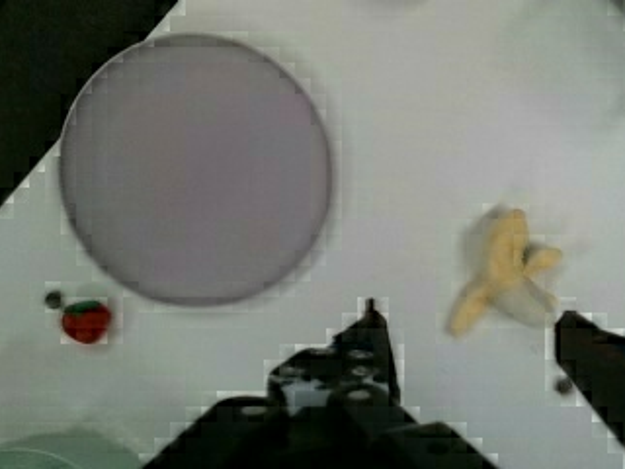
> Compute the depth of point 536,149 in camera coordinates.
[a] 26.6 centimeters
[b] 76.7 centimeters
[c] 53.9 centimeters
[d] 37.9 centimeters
[c]
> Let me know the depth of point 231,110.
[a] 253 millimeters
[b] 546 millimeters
[b]
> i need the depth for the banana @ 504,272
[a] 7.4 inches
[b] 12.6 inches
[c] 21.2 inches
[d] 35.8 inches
[c]
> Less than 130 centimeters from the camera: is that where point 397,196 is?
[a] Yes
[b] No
[a]
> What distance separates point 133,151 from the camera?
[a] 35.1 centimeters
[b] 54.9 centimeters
[b]
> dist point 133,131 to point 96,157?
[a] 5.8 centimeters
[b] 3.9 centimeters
[b]
